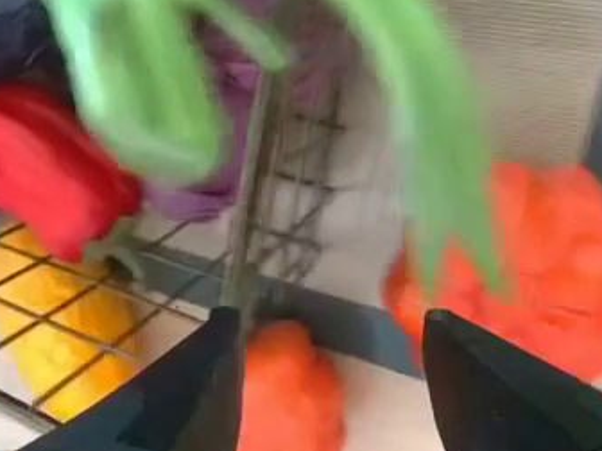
[request] Is the red chili near (11, 147) further away from the camera than the point at (498, 8)?
A. No
B. Yes
[reply] A
[request] Distance of the red chili near (11, 147) relative to the point at (498, 8)?
A. 0.17 meters
B. 0.10 meters
C. 0.04 meters
D. 0.06 meters
[reply] A
[request] Could you check which is nearer to the camera, the point at (291, 217) or the point at (251, 365)?
A. the point at (291, 217)
B. the point at (251, 365)
[reply] B
[request] Looking at this photo, would you say the point at (146, 281) is nearer to the camera than the point at (588, 22)?
A. Yes
B. No
[reply] B
[request] depth from camera for the point at (359, 72)
A. 0.23 meters
B. 0.33 meters
[reply] A
